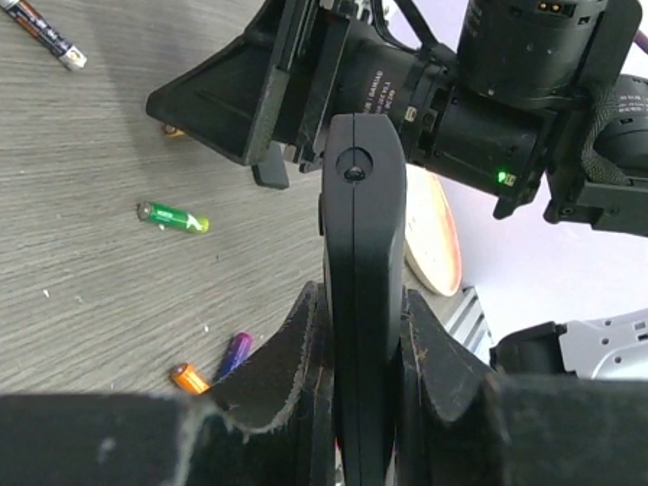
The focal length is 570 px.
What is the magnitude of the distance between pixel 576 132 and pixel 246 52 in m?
0.167

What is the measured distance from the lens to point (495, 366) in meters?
0.506

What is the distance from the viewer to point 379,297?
0.307 feet

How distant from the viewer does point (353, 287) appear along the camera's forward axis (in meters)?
0.093

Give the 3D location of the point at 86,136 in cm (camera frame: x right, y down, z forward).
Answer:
(-11.6, -5.2, 28.8)

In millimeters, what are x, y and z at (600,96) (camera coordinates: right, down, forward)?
(126, -67, 245)

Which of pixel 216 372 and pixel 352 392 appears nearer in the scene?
pixel 352 392

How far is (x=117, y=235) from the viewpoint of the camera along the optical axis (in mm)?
288

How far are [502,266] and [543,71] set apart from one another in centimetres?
60.4

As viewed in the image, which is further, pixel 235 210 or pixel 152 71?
pixel 235 210

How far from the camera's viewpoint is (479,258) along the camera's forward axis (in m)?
0.813

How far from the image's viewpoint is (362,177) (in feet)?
0.309

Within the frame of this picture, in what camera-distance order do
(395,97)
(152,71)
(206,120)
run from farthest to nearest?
(152,71) → (206,120) → (395,97)

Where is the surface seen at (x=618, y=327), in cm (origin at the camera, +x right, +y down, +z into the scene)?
(24.0, 6.9, 44.2)

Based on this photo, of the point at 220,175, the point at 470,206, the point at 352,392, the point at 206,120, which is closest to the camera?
the point at 352,392

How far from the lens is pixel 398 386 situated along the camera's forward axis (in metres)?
0.098

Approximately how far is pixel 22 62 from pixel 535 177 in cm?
25.0

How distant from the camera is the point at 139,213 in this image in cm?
30.3

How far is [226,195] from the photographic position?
37.2 cm

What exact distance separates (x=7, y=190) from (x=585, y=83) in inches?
9.93

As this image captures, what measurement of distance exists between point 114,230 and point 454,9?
2.031 feet

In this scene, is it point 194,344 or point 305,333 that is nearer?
point 305,333

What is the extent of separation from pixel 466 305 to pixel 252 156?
551 mm
